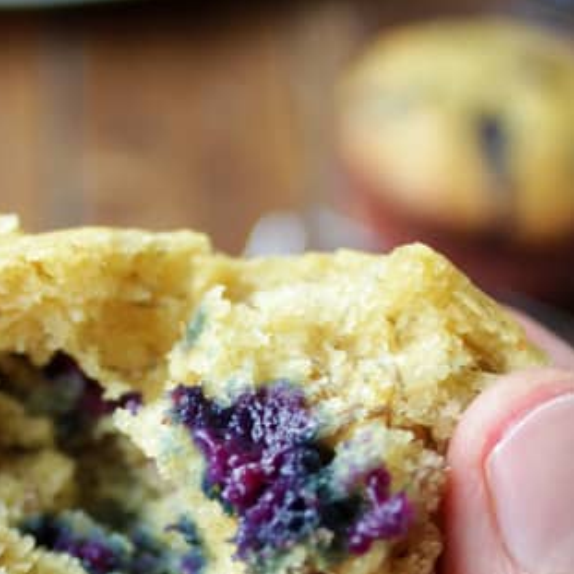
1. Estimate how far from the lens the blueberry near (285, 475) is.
~0.209 m
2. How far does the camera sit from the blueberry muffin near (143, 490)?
~0.237 m
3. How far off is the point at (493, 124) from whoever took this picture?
~0.395 m
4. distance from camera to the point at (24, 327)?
~0.225 m
